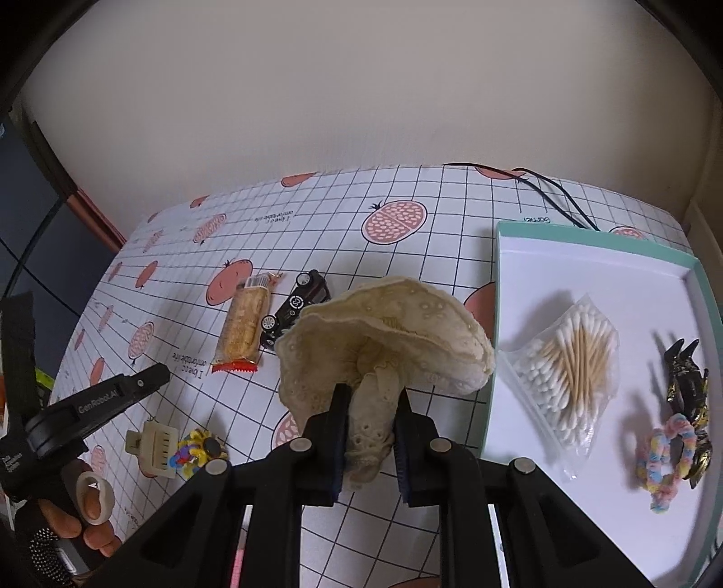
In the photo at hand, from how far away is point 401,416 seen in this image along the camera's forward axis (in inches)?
3.71

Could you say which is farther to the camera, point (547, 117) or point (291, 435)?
point (547, 117)

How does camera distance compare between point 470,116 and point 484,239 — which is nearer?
point 484,239

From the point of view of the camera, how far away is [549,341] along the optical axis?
140 mm

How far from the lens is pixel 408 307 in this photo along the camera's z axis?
0.350 feet

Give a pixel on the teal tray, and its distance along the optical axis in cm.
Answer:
(589,239), 16.7 cm

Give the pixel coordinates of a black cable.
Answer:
(540, 187)

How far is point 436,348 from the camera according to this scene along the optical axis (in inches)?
4.07

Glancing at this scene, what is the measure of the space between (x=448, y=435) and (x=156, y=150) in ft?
2.878

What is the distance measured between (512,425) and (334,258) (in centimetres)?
20.9

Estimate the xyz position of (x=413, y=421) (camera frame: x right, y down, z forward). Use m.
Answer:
(0.016, 0.035, 0.091)

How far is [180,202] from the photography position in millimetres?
553

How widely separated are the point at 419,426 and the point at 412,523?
0.099 metres

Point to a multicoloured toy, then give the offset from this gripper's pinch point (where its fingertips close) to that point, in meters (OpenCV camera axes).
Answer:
[199,452], offset (-0.124, 0.062, 0.031)

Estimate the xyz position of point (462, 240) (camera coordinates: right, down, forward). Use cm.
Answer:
(8.6, -7.0, 23.2)

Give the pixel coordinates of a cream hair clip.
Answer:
[154,446]

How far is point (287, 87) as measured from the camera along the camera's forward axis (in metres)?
0.312

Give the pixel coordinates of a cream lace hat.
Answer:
(384, 326)

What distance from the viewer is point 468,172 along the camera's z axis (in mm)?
281

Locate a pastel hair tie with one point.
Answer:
[664,457]

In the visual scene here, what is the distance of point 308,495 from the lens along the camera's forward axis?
2.51 inches

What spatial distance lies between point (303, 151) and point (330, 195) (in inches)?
7.09
